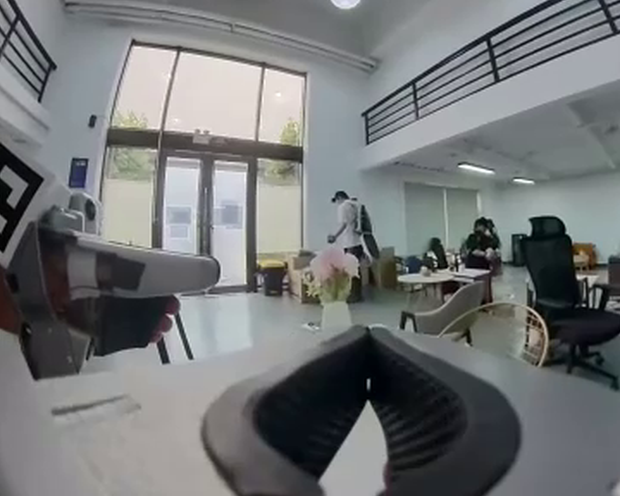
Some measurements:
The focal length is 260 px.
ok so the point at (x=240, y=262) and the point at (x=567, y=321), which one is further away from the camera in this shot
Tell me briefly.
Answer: That's the point at (x=240, y=262).
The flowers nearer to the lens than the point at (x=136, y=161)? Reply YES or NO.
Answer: YES
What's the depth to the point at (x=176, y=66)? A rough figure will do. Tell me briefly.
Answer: About 13 ft from the camera.
